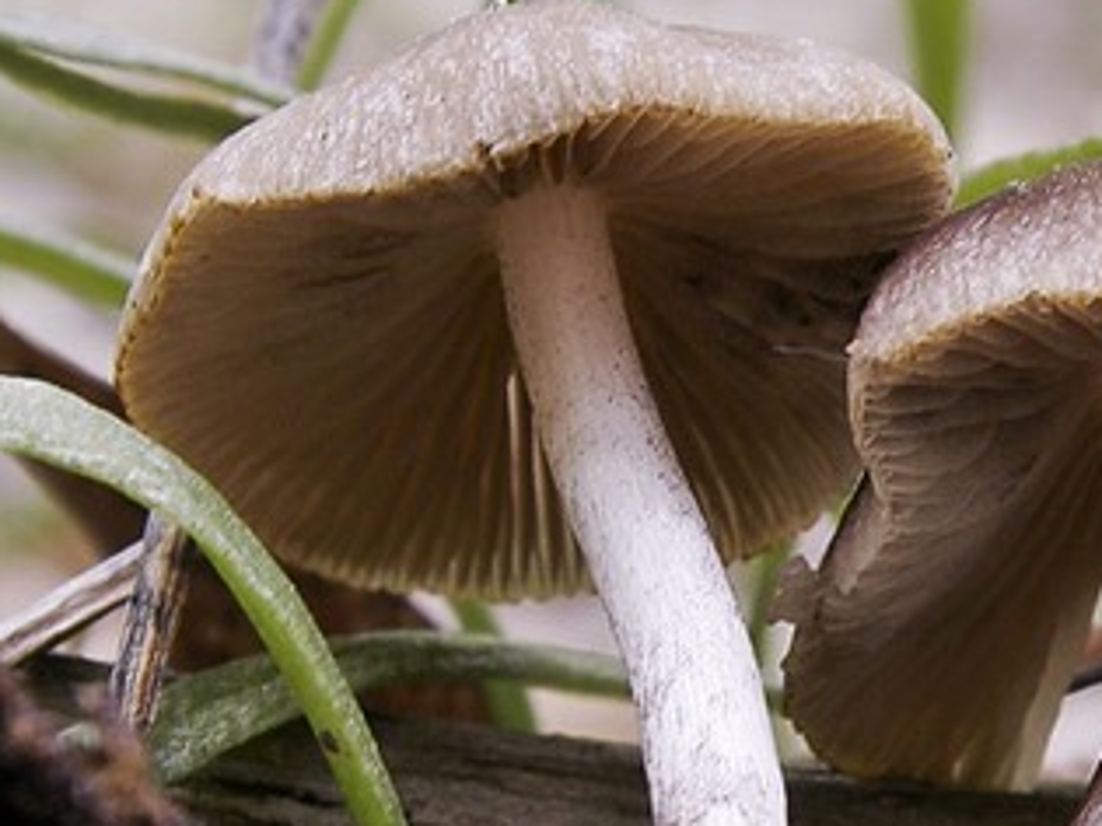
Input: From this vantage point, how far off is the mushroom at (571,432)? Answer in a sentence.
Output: The camera sees the mushroom at (571,432) at a depth of 17.2 cm.
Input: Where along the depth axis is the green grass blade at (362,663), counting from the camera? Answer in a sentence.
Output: The green grass blade at (362,663) appears at a camera distance of 18.4 cm.
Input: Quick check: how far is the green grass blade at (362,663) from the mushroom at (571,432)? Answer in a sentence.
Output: Between the green grass blade at (362,663) and the mushroom at (571,432), the distance is 2.1 cm.
